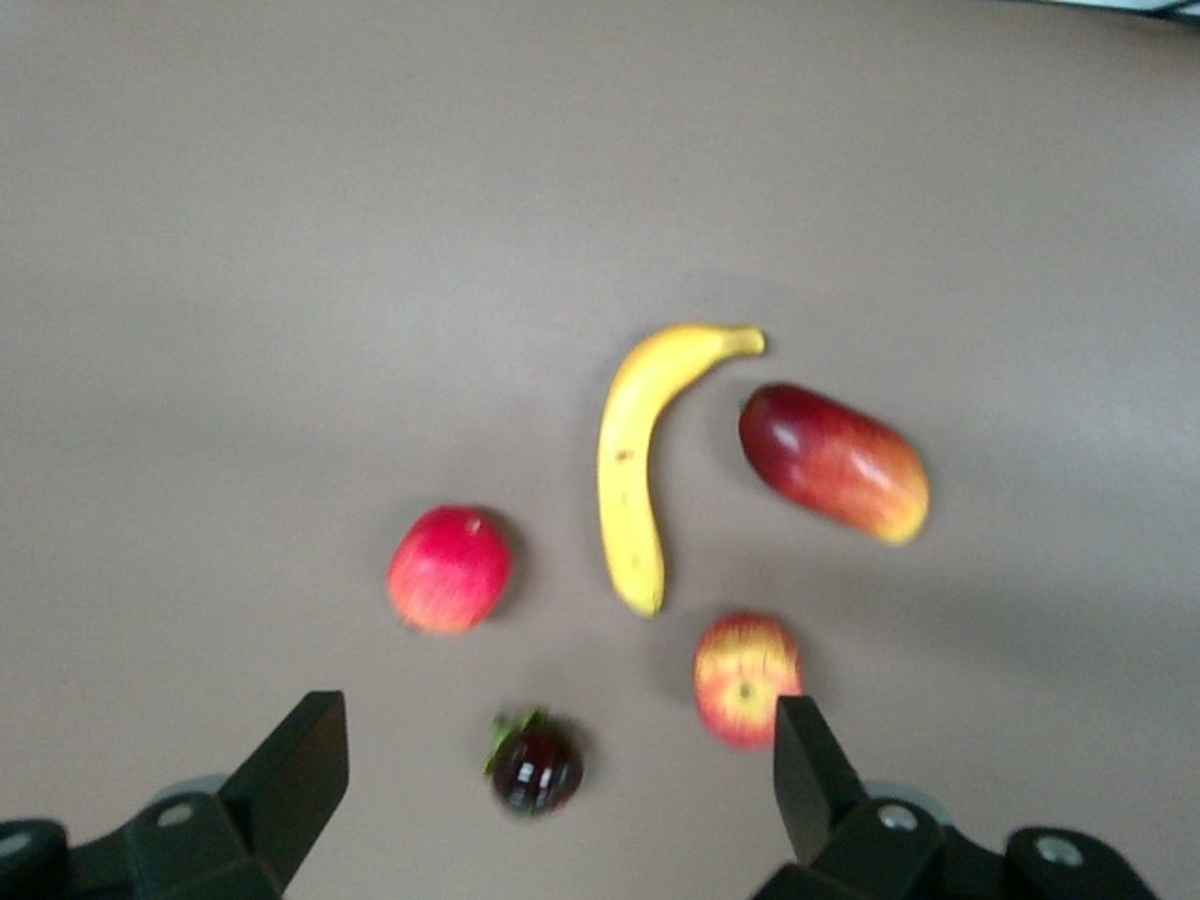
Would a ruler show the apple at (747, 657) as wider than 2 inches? yes
